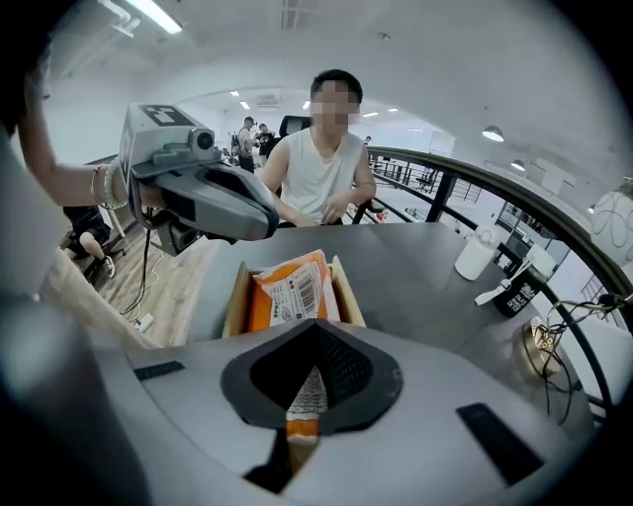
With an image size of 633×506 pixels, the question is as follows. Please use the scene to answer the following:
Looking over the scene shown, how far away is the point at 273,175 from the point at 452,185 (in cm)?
84.9

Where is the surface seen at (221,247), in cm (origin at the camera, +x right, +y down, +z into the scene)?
(-23.1, -0.9, 31.8)

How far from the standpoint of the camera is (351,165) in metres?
0.613

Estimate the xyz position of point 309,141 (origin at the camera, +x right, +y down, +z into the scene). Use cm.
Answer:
(-4.0, -45.6, 54.0)

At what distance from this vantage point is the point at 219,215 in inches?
3.58

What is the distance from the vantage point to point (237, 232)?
0.099m

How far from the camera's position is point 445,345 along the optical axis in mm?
163

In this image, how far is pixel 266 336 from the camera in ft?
0.267

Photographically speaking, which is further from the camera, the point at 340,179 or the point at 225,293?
the point at 340,179

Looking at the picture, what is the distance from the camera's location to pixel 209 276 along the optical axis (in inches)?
9.71

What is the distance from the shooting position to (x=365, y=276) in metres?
0.272

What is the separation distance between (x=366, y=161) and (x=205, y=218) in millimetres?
747

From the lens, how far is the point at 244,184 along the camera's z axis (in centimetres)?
12.0

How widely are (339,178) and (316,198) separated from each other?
0.137 meters

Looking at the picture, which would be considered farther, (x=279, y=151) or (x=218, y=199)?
(x=279, y=151)

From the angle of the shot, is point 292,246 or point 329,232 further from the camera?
point 329,232

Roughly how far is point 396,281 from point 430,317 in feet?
0.297
